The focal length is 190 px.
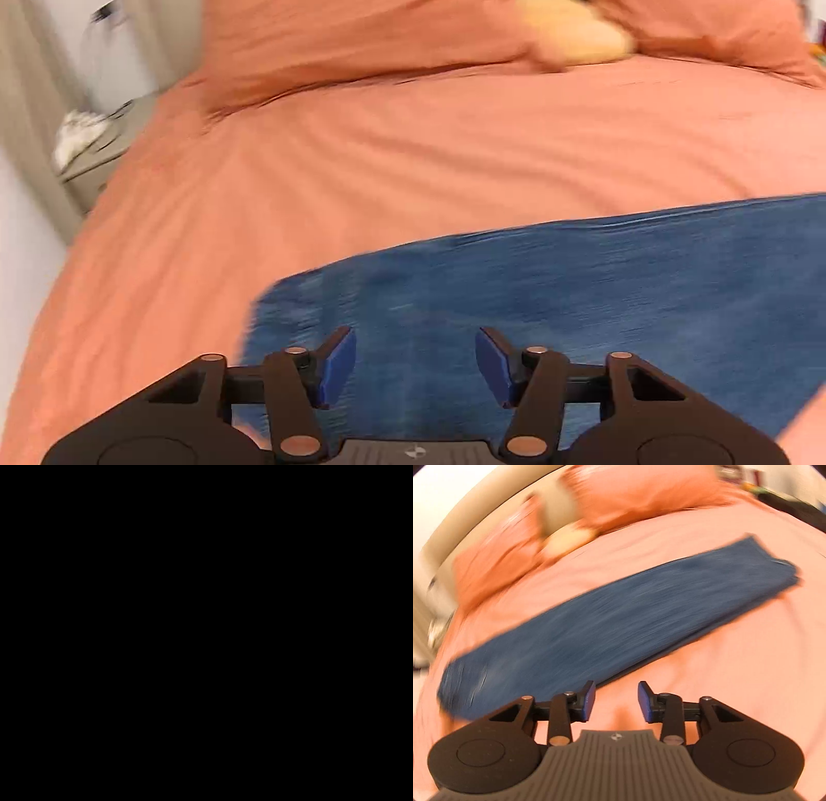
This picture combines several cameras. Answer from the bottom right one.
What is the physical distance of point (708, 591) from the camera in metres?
0.285

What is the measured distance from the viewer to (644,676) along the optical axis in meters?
0.237

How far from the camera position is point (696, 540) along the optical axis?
0.394m

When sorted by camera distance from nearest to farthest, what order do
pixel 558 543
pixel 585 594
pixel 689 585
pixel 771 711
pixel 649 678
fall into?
pixel 771 711 → pixel 649 678 → pixel 689 585 → pixel 585 594 → pixel 558 543

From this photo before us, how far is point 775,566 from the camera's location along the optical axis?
10.26 inches

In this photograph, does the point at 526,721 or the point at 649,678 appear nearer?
the point at 526,721

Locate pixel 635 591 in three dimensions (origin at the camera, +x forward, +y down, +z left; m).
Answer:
(0.340, -0.089, -0.024)

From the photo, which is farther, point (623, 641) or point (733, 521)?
point (733, 521)

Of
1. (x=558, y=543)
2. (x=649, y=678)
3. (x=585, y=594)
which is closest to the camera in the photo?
(x=649, y=678)

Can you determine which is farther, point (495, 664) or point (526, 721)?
point (495, 664)

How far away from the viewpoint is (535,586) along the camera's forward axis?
0.532 metres

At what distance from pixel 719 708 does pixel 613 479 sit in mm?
757

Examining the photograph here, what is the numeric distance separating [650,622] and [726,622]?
11.3 cm

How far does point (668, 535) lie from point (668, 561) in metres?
0.144

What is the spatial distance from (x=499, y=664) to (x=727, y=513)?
78.3 cm

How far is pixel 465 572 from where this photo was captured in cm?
64.7

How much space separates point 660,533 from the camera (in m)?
0.472

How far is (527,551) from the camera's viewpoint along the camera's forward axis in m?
0.611

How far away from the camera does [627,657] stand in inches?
9.97

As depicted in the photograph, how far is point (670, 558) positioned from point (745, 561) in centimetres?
16.3

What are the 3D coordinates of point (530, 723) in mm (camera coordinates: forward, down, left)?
(70, 36, 40)

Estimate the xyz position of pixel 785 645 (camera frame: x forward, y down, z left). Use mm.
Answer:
(185, 6, -215)

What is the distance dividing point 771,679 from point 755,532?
41.4 centimetres
